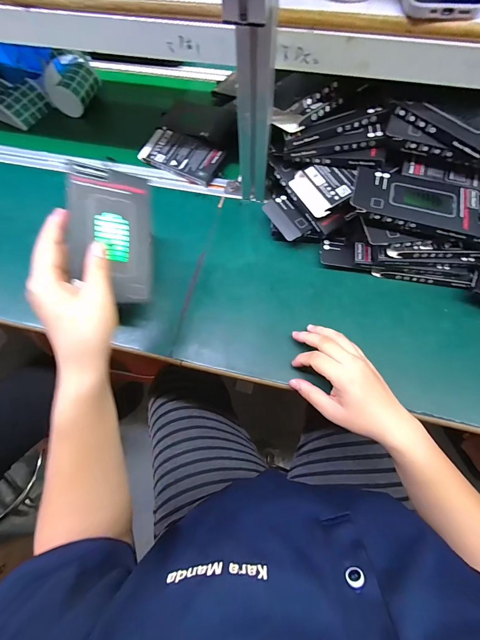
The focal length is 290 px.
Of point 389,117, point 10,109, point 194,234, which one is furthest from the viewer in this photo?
point 10,109

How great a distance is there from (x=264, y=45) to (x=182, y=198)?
0.834ft

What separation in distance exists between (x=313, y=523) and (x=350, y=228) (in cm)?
36.6

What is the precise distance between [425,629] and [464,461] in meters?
1.00

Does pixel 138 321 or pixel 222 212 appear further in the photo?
pixel 222 212

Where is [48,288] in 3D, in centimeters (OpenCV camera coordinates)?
(-15.8, -2.7, 24.2)

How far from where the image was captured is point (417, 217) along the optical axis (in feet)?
1.15

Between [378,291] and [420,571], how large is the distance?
1.001 feet

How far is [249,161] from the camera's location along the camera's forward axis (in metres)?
0.42

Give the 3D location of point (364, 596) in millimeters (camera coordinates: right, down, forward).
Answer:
(80, 176, 193)

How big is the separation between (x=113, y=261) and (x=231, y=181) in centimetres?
31.0

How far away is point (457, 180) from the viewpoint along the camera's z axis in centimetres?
36.5

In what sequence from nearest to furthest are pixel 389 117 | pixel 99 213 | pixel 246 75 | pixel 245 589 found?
pixel 245 589 < pixel 99 213 < pixel 246 75 < pixel 389 117

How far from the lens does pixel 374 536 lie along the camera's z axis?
0.24 m

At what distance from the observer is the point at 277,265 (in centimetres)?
44.2

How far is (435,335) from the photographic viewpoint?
0.42 meters

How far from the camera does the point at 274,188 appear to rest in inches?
18.48

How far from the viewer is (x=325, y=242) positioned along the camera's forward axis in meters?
0.43

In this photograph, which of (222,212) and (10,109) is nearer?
(222,212)

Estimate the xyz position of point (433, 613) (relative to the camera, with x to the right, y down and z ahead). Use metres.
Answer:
(0.121, 0.183, 0.188)

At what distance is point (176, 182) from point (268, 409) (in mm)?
754

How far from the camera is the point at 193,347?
40.0 cm

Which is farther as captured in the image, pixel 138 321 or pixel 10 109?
pixel 10 109
